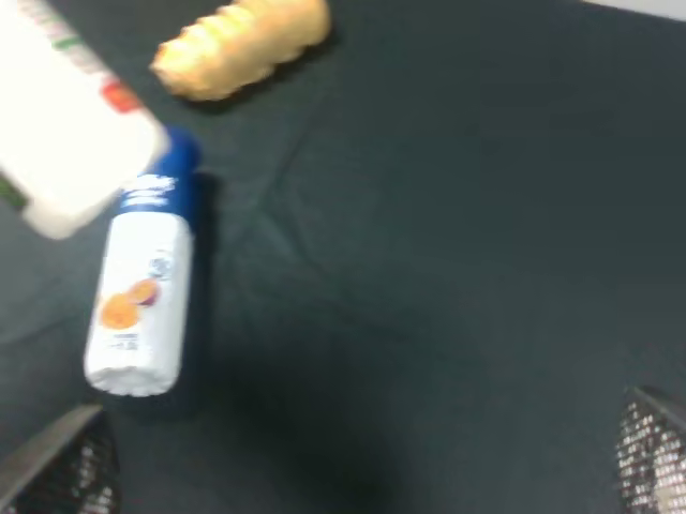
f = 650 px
Question: What's the depth to the point at <399, 329>?
Answer: 38.2cm

Question: Need the farther of the point at <396, 440> and the point at <286, 262> from the camera.
Answer: the point at <286, 262>

Question: In this picture, how far from the camera is the point at <545, 363>?
Answer: 36.8cm

Question: How much distance lies between the point at <390, 107> and the point at <399, 329>, point to point?
Answer: 17.8cm

Question: Say whether the point at <128, 262> is located less than 20cm from the camera that shot this.
Answer: no

